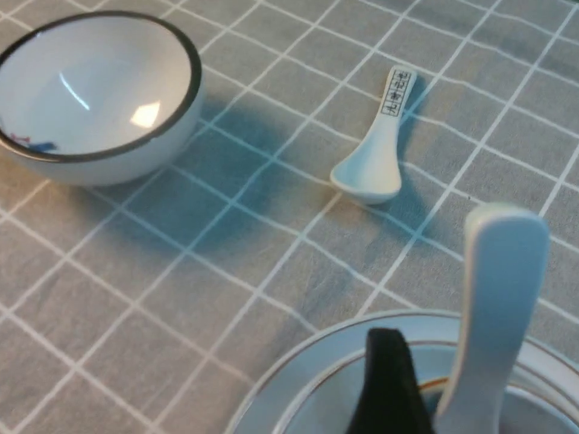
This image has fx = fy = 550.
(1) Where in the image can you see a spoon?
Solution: 504,264
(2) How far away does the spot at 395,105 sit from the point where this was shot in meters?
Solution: 0.327
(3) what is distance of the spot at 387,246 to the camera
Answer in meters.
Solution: 0.283
